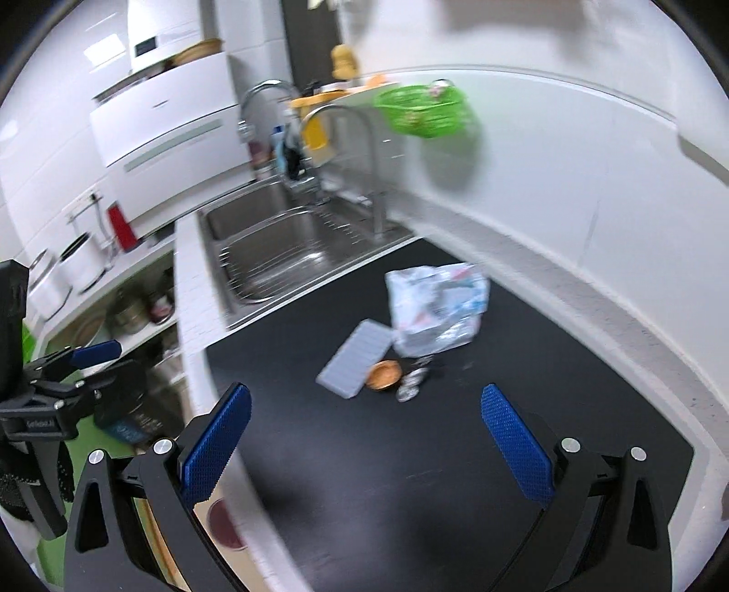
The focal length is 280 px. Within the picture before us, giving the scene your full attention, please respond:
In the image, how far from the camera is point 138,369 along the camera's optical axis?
13.2 centimetres

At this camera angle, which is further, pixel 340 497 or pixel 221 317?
pixel 221 317

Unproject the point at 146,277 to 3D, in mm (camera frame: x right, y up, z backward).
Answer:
(-1149, 167, -1116)

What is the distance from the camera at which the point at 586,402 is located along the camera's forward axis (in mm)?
255

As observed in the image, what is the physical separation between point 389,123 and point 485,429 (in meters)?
0.468

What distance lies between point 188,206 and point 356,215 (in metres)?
0.731

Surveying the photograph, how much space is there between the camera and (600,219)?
0.265 metres

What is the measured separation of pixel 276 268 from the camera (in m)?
0.749

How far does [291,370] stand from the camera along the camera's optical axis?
1.143 feet

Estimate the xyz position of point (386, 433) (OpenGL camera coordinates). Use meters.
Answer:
(0.020, -0.133, -0.278)

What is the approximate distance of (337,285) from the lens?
18.08 inches

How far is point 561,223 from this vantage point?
325mm

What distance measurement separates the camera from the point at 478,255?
481mm

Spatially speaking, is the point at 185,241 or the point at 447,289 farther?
the point at 185,241

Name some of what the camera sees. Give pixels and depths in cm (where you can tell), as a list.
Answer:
- black counter mat [456,456]: 24.9 cm
- steel double sink [274,255]: 74.5 cm
- green basket [426,112]: 31.9 cm
- crumpled clear plastic bag [435,305]
- flat grey ribbed tray [356,358]: 34.4 cm
- small round bin [226,524]

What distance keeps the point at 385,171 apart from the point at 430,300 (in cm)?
43.1

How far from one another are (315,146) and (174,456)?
1.764ft

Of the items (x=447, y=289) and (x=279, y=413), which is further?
(x=447, y=289)
